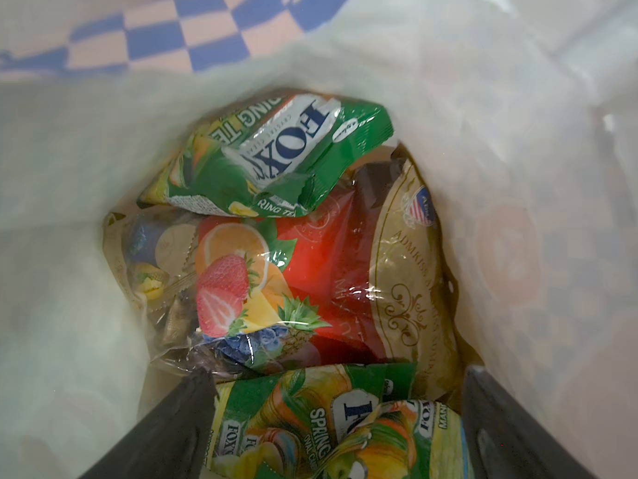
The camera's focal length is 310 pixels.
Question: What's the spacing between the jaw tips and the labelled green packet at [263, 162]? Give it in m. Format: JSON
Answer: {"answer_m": 0.122}

